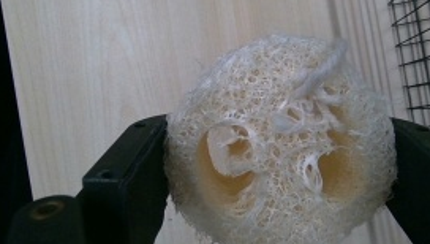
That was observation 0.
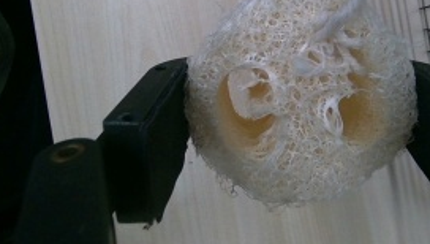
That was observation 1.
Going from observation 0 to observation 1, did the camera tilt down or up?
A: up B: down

B: down

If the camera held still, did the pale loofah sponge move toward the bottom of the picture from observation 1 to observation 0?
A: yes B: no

A: yes

